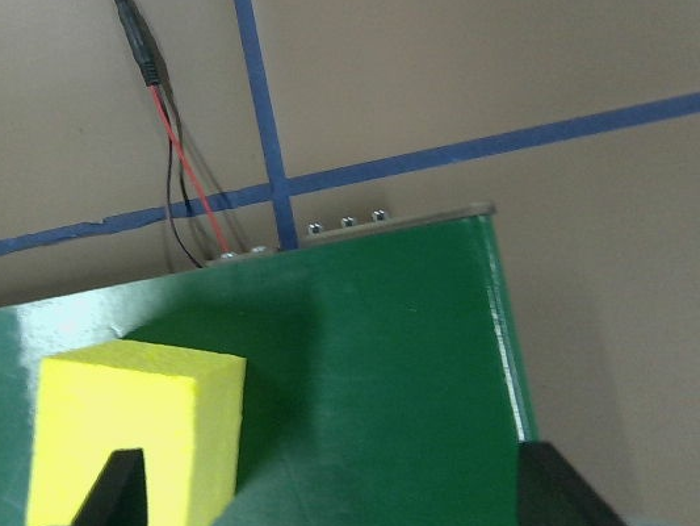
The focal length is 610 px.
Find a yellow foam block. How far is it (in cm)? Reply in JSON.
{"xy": [167, 401], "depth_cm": 20.5}
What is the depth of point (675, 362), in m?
0.29
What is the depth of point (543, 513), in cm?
13.1
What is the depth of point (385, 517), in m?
0.24
